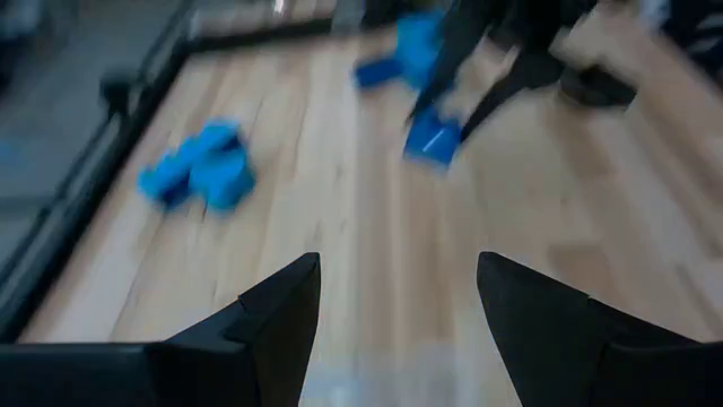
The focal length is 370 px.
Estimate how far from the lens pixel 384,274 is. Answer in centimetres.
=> approx. 32.4 centimetres
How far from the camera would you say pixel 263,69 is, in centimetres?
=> approx. 58.6 centimetres
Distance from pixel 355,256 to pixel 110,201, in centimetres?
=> approx. 32.5 centimetres
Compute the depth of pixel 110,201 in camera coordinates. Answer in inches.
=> approx. 17.5 inches
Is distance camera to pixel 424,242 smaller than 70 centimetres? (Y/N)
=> Y
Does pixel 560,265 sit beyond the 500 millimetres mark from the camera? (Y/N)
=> N
